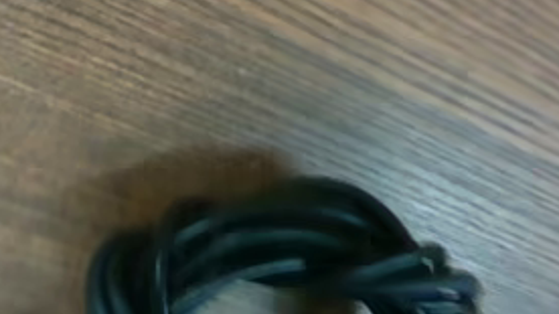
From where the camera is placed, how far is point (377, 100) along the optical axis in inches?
6.26

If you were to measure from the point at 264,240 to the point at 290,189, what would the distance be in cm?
1.7

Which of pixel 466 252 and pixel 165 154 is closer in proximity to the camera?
pixel 165 154

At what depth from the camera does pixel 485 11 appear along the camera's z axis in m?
0.17

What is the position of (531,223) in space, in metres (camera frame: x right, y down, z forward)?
(0.064, 0.017, 0.186)

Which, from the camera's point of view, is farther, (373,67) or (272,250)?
(373,67)

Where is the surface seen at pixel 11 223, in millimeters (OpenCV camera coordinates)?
(-54, 14, 126)

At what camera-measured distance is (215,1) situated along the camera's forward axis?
137 millimetres

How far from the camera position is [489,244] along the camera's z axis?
18.1 centimetres

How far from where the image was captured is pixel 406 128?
16.4cm

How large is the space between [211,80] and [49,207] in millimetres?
43

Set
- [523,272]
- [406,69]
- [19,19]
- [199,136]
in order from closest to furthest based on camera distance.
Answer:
[19,19], [199,136], [406,69], [523,272]

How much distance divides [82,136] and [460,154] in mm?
93

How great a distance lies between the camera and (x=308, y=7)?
0.482ft

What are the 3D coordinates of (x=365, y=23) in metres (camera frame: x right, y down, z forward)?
(0.018, -0.030, 0.154)

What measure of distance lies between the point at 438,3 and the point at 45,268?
0.11m

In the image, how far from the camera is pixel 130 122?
133mm

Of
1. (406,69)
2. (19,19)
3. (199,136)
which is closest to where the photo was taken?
(19,19)

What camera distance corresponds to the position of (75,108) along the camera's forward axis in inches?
5.02

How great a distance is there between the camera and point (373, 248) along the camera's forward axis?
14.1 centimetres

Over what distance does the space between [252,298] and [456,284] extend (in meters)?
0.04

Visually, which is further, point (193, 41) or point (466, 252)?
point (466, 252)
